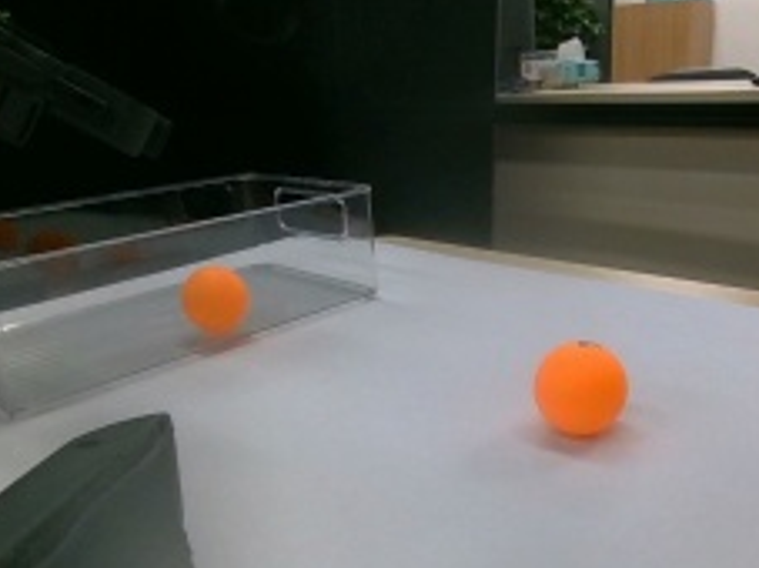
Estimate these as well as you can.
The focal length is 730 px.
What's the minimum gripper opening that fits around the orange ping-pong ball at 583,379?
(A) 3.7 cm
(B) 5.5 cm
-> (A) 3.7 cm
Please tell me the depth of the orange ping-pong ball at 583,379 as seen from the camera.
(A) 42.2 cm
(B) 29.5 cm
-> (B) 29.5 cm
